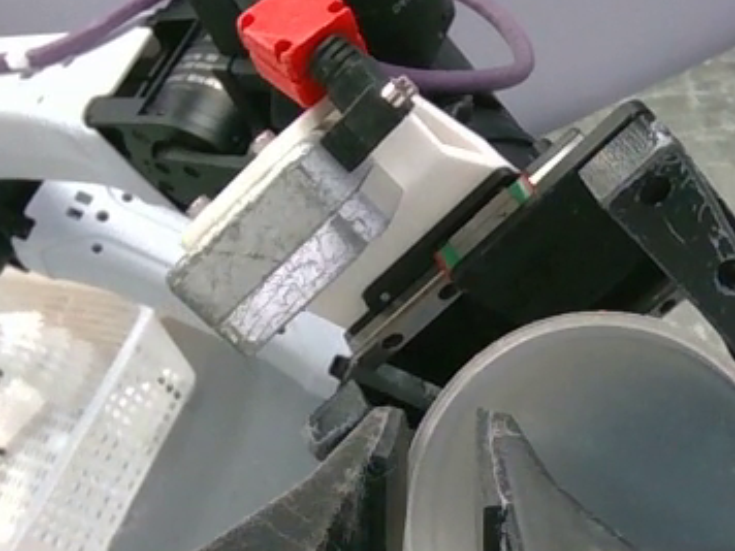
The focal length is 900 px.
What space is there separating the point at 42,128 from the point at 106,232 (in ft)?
0.45

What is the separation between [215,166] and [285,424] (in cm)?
44.5

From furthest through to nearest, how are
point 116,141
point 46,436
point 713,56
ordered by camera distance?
1. point 46,436
2. point 713,56
3. point 116,141

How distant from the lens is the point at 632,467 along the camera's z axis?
0.15 m

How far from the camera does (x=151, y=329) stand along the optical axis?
75.5 centimetres

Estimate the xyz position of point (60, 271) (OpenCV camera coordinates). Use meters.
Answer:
(-0.171, -0.001, 0.531)

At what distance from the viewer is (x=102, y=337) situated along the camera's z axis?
2.776ft

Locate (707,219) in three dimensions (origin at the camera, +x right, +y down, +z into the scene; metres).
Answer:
(0.079, -0.013, 0.201)

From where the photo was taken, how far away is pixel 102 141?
353mm

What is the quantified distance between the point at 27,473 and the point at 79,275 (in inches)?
16.63

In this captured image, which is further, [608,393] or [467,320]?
[467,320]

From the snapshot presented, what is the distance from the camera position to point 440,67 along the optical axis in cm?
26.7

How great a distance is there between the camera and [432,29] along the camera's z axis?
25.5cm

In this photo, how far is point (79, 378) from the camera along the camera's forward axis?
2.832ft

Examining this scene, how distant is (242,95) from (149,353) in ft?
1.59

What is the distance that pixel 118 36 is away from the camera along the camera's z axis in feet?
1.23

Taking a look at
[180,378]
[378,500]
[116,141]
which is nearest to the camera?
[378,500]

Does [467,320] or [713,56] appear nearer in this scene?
[467,320]

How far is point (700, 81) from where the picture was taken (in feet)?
2.28

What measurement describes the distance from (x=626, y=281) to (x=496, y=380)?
0.10 meters

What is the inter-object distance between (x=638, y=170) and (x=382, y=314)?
0.08 m

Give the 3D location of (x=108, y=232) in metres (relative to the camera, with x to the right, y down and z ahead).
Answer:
(-0.139, -0.023, 0.512)

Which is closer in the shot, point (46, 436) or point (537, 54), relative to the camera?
point (537, 54)
